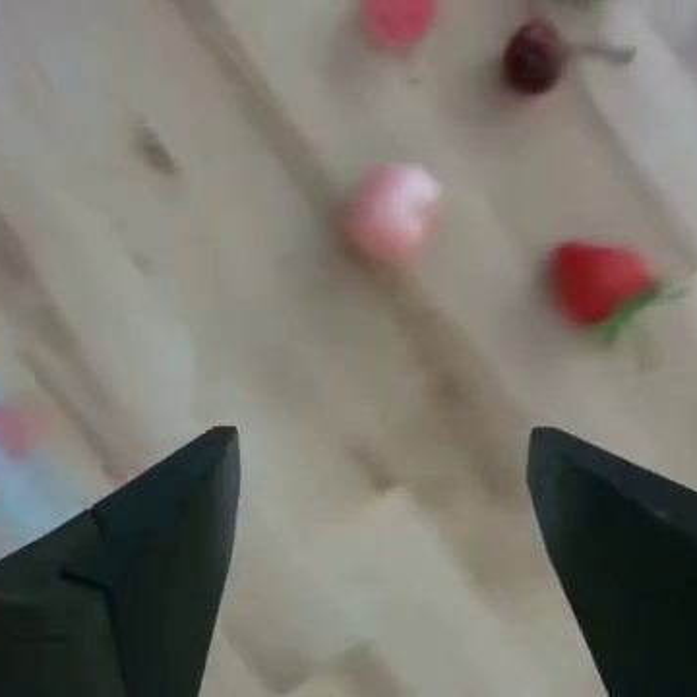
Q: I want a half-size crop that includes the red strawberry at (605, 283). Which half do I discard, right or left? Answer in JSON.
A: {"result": "left"}
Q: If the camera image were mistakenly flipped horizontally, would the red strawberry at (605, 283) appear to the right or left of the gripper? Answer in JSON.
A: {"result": "left"}
